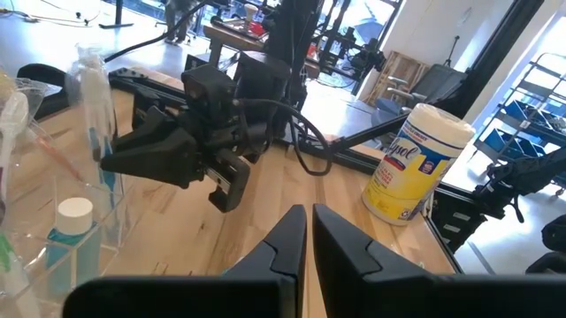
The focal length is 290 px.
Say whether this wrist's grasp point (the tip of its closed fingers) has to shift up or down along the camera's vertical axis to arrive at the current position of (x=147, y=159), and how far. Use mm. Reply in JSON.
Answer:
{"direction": "up", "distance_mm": 21}

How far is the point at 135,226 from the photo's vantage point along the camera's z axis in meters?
0.342

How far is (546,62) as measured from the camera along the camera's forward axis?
3893 mm

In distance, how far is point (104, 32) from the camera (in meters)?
3.505

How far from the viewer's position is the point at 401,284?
4.4 centimetres

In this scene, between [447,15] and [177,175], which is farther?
[447,15]

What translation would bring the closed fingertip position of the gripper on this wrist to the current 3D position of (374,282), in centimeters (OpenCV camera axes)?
(0.7, 0.4, -5.5)

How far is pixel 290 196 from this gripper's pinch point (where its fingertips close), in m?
0.402

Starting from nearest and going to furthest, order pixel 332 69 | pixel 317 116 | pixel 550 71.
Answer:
pixel 332 69, pixel 317 116, pixel 550 71

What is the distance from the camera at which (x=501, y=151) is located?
12.532ft

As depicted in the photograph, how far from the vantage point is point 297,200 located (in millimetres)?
506

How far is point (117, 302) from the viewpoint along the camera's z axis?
0.115 ft

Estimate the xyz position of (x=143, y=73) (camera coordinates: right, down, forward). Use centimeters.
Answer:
(-35.4, -22.1, 71.4)

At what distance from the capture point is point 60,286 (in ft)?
0.722

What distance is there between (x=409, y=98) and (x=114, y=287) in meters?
3.202

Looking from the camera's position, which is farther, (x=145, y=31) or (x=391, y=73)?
(x=391, y=73)

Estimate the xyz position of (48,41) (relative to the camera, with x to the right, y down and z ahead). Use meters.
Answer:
(-2.335, -1.184, 2.795)

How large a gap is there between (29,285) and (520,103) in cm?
527.6

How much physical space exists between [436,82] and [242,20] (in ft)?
6.905

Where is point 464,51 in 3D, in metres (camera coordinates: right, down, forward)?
(2.799, -1.715, 4.410)

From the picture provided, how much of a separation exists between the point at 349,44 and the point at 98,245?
2.315 meters

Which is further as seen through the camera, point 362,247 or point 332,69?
point 332,69

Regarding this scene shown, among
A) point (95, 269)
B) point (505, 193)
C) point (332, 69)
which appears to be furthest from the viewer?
point (332, 69)

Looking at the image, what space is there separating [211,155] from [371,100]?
15.174 ft

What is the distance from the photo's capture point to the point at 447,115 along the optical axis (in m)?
0.491

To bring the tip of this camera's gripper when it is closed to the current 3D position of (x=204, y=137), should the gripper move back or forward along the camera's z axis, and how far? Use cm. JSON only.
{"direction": "forward", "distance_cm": 18.9}

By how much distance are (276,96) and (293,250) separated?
29.0 centimetres
